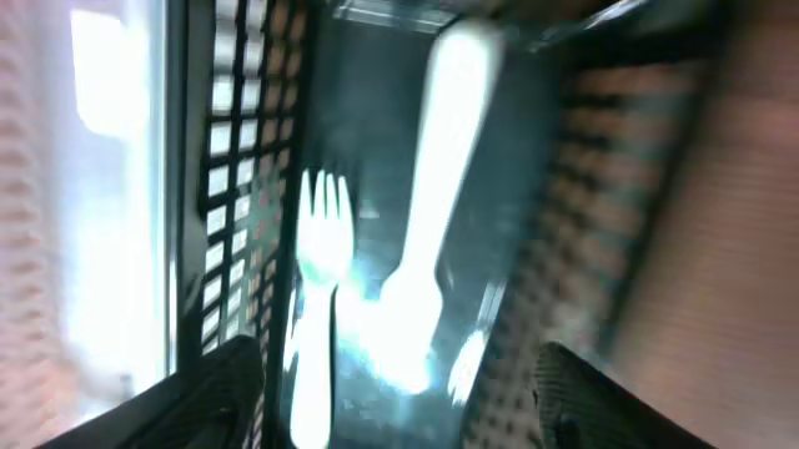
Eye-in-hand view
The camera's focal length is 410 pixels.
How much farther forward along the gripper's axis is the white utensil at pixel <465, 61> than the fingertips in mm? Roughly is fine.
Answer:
Roughly 113 mm.
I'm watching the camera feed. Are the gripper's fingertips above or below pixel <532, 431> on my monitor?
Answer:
In the frame, the gripper's fingertips are above pixel <532, 431>.
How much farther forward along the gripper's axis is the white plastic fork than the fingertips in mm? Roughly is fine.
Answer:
Roughly 105 mm.
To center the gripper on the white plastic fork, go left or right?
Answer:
From what I can see, left.
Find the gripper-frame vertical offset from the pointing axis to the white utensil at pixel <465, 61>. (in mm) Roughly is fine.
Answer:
Move 62 mm up.
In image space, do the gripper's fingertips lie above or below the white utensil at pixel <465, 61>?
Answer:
The gripper's fingertips appear below the white utensil at pixel <465, 61> in the picture.
